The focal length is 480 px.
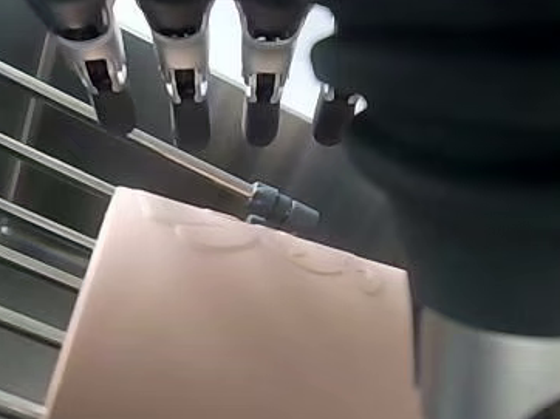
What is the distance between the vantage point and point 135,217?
14.4cm

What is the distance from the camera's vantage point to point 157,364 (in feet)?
0.410

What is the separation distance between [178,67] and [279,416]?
11.2 centimetres

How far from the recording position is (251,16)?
12.9 centimetres

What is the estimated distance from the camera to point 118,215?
0.469ft

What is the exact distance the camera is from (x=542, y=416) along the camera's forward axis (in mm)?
73

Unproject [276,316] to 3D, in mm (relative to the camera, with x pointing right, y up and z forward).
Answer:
(-1, -31, 136)

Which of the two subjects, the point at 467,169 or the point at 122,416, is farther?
the point at 122,416

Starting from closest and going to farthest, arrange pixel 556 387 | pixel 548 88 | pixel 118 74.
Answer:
pixel 548 88 < pixel 556 387 < pixel 118 74

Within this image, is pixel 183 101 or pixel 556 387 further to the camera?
pixel 183 101

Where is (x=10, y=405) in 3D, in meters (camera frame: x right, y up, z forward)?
(-0.077, -0.056, 0.133)

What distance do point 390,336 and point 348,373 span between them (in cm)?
1.9

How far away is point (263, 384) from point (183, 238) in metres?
0.048

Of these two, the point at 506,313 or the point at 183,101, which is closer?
the point at 506,313

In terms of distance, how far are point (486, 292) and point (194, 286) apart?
8.9 cm

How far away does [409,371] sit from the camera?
0.143m

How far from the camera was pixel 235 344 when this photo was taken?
0.427ft

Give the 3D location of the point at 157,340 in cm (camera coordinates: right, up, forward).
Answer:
(-3.3, -3.5, 12.6)

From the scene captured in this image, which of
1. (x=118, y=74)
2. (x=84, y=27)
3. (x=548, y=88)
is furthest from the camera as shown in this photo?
(x=118, y=74)

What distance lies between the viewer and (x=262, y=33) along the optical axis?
0.138 metres

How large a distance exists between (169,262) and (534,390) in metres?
0.097

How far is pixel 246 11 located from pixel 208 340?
87 millimetres

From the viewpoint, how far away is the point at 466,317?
6.7cm
